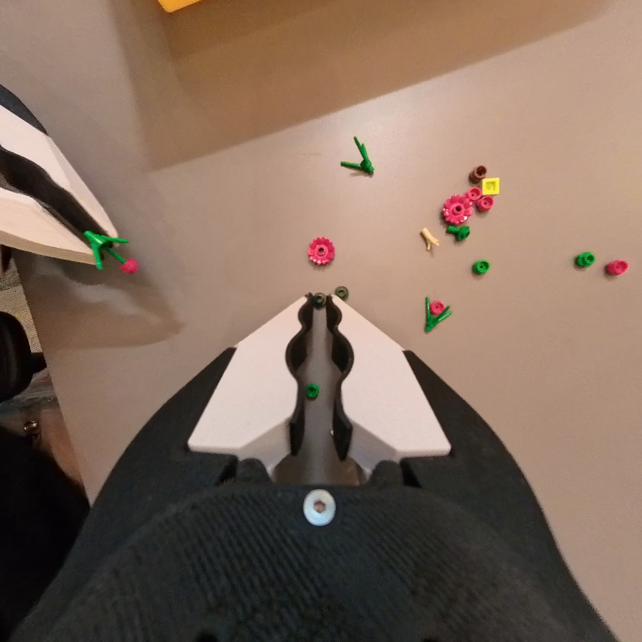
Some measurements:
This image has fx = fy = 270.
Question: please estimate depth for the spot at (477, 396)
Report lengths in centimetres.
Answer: around 15 centimetres

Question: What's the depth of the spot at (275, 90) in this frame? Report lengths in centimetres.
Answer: around 15 centimetres

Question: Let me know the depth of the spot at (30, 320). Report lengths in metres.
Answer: around 0.22 metres

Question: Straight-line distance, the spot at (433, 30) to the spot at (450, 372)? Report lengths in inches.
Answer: around 7 inches

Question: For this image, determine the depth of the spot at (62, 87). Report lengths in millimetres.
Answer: around 165 millimetres

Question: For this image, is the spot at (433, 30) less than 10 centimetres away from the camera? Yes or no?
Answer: no

